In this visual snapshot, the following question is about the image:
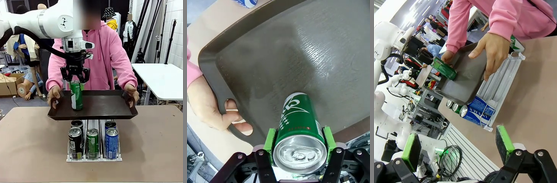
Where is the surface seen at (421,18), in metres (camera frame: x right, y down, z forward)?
(-1.973, -3.269, 5.402)

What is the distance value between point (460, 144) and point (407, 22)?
17.813 ft

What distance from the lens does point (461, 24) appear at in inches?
29.25

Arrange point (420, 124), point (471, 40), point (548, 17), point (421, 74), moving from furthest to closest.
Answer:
point (471, 40) > point (420, 124) > point (421, 74) > point (548, 17)

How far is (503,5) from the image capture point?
415mm

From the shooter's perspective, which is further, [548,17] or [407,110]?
[407,110]

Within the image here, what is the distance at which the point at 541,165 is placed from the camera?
79 mm

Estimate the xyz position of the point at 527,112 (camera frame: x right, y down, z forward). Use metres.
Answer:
(0.225, 0.074, 0.463)

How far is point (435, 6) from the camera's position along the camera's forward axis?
16.958 ft

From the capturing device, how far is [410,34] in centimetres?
50.0

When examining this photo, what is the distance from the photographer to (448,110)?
1.007 metres

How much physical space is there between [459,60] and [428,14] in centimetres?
590.5

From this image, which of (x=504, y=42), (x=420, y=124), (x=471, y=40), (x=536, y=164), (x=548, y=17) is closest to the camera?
(x=536, y=164)

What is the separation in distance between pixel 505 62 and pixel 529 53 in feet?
0.491

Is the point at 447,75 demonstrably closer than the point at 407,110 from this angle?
Yes

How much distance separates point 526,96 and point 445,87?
411 millimetres

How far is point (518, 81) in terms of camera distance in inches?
22.50

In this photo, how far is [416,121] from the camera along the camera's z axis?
3013mm

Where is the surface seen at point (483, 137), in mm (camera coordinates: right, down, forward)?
(78, 205, 587)

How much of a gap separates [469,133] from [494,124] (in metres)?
0.169

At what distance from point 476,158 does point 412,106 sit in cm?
234.6

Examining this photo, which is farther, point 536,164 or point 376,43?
point 376,43

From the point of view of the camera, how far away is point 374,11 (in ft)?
10.136
